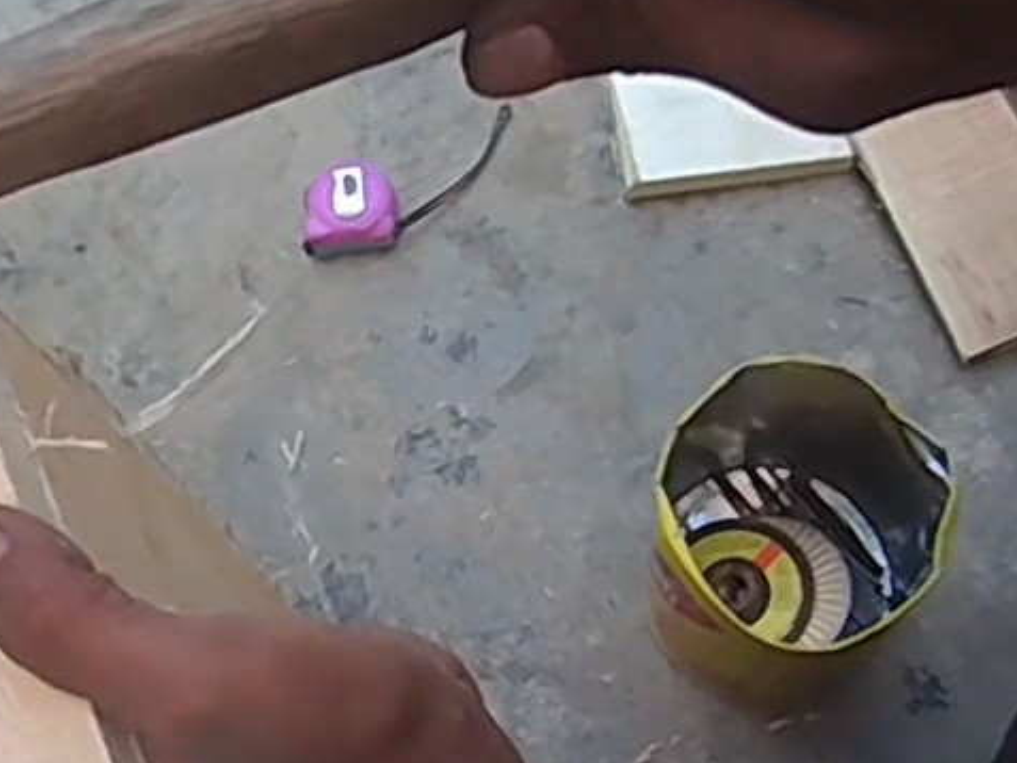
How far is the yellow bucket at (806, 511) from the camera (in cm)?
72.3
